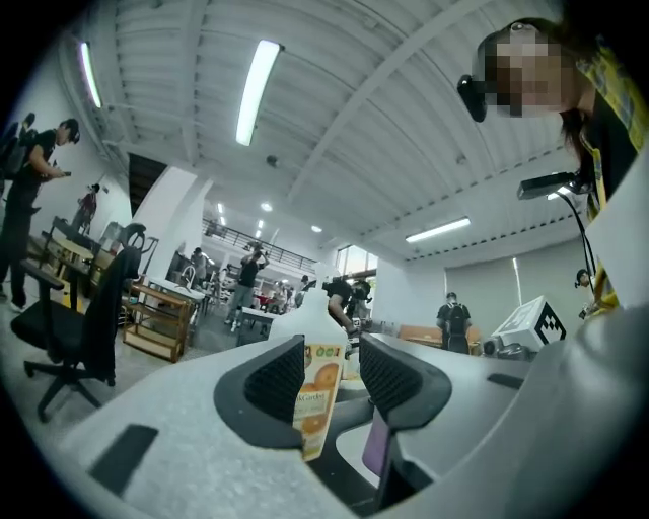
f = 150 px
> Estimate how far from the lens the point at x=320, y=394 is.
0.16m.
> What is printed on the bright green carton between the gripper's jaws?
The carton is not green but yellow and orange, and it has pictures of round orange fruit on it.
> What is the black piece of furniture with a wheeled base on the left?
An office chair
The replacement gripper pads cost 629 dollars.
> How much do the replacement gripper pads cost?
The replacement gripper pads cost 629 dollars.
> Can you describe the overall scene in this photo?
This is a wide fisheye view of a large indoor workspace with a white ribbed ceiling and long bright lights. A gripper's dark jaws are in front, near a carton on a pale surface. Several people stand around the room among chairs, tables and other furniture.
